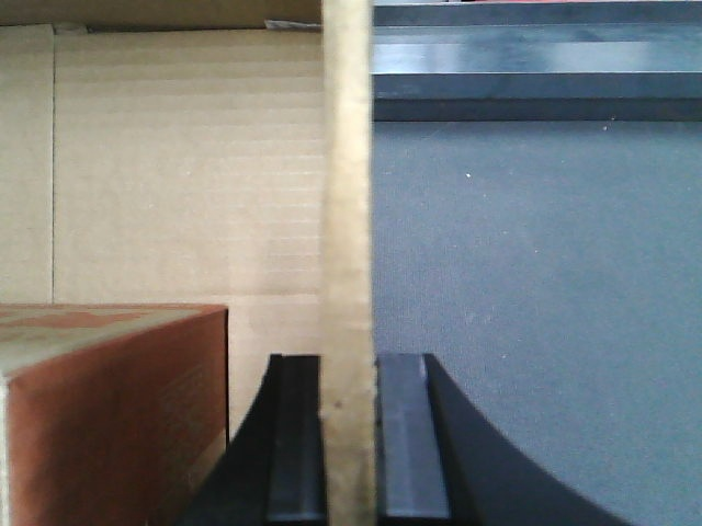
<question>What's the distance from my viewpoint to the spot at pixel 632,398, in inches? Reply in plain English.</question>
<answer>The z-distance from the camera to the spot at pixel 632,398 is 18.5 in.</answer>
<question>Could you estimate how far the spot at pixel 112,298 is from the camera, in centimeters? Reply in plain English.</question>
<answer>The spot at pixel 112,298 appears at a camera distance of 26.0 cm.</answer>
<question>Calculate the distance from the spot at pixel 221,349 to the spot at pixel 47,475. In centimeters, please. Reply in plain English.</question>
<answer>The spot at pixel 47,475 lies at a distance from the spot at pixel 221,349 of about 12.7 cm.</answer>
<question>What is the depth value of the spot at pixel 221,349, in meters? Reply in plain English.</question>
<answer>The spot at pixel 221,349 sits 0.237 m from the camera.</answer>
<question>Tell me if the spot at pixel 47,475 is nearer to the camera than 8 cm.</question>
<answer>No.</answer>
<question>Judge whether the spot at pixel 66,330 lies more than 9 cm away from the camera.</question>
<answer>Yes.</answer>
